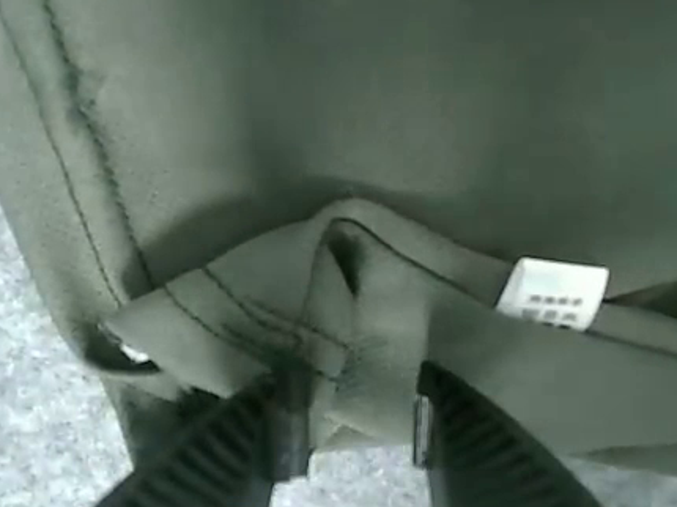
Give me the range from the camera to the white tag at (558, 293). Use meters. 0.137
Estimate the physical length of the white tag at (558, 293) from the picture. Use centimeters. 1.9
